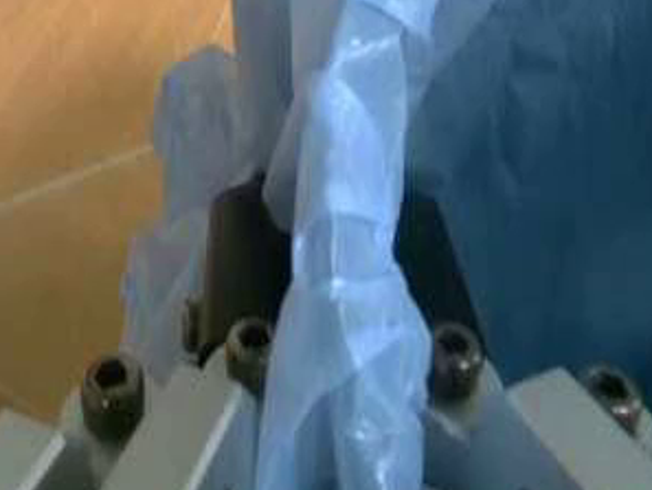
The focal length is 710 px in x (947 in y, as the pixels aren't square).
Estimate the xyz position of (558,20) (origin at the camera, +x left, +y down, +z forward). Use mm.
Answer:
(-72, -53, 224)

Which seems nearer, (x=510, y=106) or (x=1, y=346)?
(x=510, y=106)

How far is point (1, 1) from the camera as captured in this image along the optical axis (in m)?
0.413

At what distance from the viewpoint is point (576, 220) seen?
250 mm

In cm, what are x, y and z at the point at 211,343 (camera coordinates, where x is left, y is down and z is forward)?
(1.7, 1.1, 10.4)

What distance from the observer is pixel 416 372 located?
0.308ft

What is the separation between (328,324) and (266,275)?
0.027 metres

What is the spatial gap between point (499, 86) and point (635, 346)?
0.082 meters

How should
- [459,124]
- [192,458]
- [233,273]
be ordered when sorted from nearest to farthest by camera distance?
1. [192,458]
2. [233,273]
3. [459,124]

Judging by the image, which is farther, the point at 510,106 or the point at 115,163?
the point at 115,163

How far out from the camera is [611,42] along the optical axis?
22.6 cm

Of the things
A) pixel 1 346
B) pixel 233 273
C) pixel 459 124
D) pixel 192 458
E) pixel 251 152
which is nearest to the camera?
pixel 192 458

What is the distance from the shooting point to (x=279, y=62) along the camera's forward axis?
0.120 metres

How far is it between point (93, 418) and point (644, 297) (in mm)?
209

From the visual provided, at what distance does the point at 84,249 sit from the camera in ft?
1.291

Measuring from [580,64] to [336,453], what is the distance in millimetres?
175

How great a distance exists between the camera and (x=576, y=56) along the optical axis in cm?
22.9

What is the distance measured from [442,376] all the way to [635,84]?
0.165 meters

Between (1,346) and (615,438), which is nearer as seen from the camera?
(615,438)

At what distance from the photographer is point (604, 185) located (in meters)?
0.245

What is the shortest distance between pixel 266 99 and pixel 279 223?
0.75 inches

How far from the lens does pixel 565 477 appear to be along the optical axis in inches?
3.03

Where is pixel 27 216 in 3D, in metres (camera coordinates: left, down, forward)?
(0.172, -0.012, 0.390)
